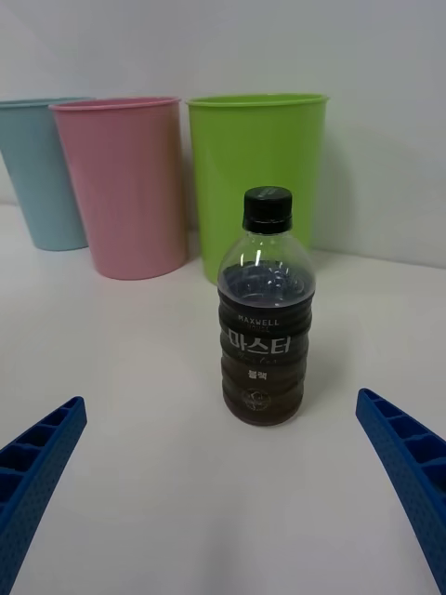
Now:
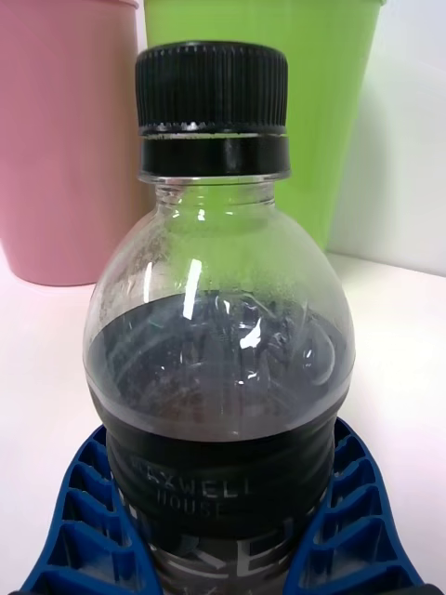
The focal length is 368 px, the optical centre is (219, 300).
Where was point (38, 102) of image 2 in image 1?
[128, 167]
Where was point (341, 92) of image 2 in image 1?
[307, 153]
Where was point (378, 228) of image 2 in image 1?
[352, 231]
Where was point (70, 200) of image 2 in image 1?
[144, 223]
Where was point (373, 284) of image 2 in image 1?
[349, 269]
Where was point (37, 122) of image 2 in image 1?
[127, 178]
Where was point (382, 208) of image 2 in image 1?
[353, 217]
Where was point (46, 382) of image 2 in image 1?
[141, 331]
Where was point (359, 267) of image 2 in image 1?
[340, 259]
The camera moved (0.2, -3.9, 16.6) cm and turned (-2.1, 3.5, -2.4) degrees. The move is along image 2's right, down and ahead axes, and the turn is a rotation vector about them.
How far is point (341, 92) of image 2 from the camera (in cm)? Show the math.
In image 1: (307, 153)
Lens distortion: small
With the camera's turn undone = (307, 153) rotated by (2.1, -3.5, 2.4) degrees = (291, 143)
Parallax in y = 143 - 92 = 51 px
Pixels from centre = 143 - 300 = -157 px
Depth = (focal length * move down - pixels from centre * move ahead) / parallax = (368 * (-3.9) - (-157) * 16.6) / 51 = (-1435.2 - (-2606.2)) / 51 = 1171 / 51 = 23.0 cm
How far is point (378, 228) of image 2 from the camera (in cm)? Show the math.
In image 1: (352, 231)
Lens distortion: small
With the camera's turn undone = (352, 231) rotated by (2.1, -3.5, 2.4) degrees = (331, 224)
Parallax in x = 331 - 378 = -47 px
Pixels from centre = 331 - 219 = 112 px
Depth = (focal length * move right - pixels from centre * move ahead) / parallax = (368 * 0.2 - 112 * 16.6) / (-47) = (73.6 - 1859.2) / (-47) = -1785.6 / (-47) = 38.0 cm
